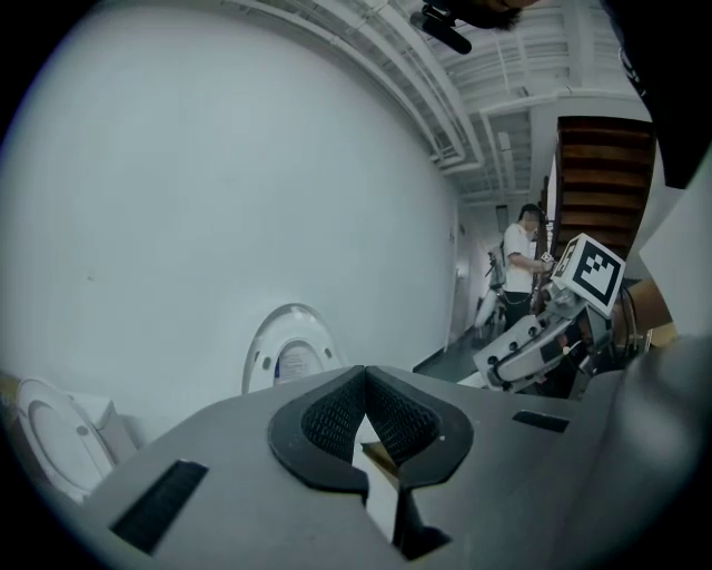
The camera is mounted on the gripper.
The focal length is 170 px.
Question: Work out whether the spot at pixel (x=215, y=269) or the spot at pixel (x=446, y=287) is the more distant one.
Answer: the spot at pixel (x=446, y=287)

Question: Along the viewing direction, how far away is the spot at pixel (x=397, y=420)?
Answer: about 2.8 inches

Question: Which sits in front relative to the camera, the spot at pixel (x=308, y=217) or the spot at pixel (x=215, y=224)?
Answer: the spot at pixel (x=215, y=224)

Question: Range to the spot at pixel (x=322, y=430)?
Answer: about 2.6 inches

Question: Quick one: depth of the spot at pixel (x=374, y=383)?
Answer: about 3.6 inches

